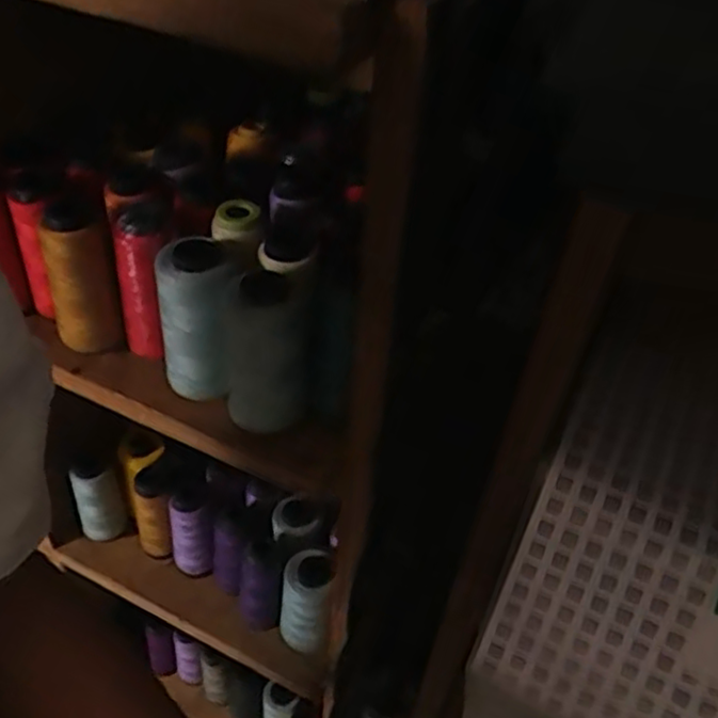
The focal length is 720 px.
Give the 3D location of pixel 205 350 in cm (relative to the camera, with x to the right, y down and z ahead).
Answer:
(-9.9, -0.5, 46.2)

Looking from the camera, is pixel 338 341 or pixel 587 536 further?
pixel 338 341

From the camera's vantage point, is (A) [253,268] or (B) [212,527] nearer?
(A) [253,268]

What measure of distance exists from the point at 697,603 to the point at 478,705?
13.1cm

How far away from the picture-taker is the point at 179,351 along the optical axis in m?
0.470

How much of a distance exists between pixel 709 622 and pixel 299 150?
40.5 cm

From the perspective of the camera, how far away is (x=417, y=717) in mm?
653

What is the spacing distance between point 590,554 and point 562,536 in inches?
0.63

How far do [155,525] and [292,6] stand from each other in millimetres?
564

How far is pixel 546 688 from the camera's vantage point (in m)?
0.388

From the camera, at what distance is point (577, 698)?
15.05 inches

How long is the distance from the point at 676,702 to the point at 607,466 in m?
0.120

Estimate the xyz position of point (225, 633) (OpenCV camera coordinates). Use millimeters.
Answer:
(-134, 274, 715)

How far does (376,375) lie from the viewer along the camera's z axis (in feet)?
1.418

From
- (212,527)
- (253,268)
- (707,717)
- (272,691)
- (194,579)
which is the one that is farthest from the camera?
(272,691)

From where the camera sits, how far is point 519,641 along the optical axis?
393 millimetres

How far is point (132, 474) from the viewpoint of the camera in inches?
28.75

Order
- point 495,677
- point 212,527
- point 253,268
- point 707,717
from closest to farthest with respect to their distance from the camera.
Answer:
point 707,717 < point 495,677 < point 253,268 < point 212,527

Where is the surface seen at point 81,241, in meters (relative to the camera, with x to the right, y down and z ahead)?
(-0.184, -0.078, 0.473)

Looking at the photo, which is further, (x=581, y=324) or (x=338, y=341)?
(x=338, y=341)

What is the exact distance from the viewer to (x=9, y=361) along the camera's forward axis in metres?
0.276

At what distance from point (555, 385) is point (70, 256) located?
322 millimetres

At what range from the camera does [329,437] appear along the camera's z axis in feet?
1.532
